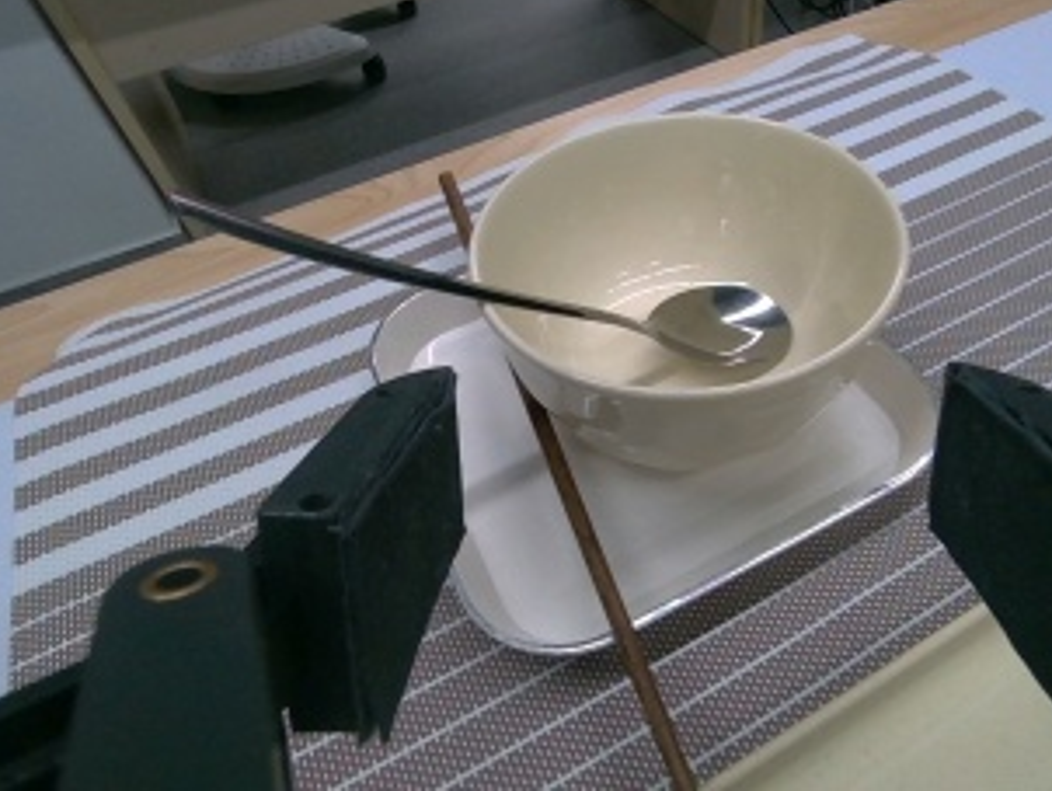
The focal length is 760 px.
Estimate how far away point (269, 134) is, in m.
1.576
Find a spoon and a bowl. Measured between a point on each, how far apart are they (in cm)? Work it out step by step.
Spoon: pixel (719, 322), depth ≈ 25.7 cm
Bowl: pixel (674, 203), depth ≈ 25.9 cm
Difference in the image plane ≈ 4.3 cm
Depth difference = 25.9 - 25.7 = 0.2 cm
Distance = √(difference in the image plane² + depth difference²) = √(4.3² + 0.2²) = 4.3 cm
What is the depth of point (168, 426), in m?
0.268
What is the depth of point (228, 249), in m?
0.369
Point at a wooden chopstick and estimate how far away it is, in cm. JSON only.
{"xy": [628, 642], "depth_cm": 18.0}
